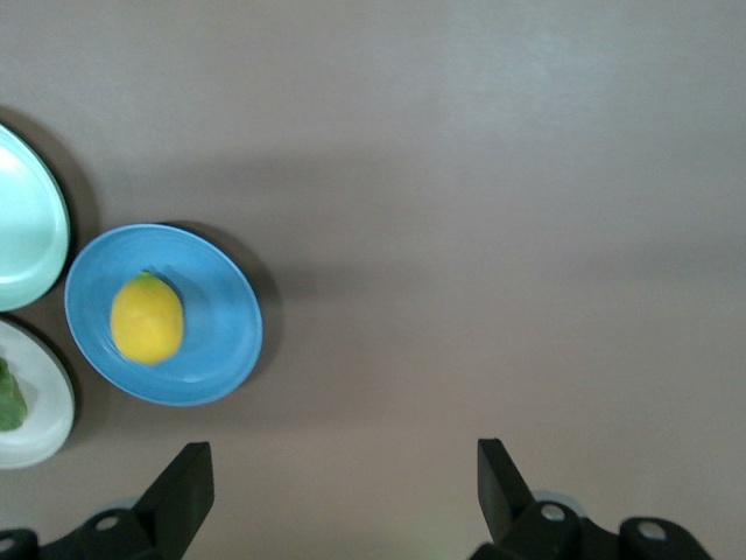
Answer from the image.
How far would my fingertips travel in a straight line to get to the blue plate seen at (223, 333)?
about 34.0 cm
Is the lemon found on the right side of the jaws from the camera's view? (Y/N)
N
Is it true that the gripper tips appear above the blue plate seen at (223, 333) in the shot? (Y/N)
N
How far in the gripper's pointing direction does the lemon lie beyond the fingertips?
about 25.0 cm
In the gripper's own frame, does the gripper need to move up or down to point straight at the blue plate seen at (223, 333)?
down
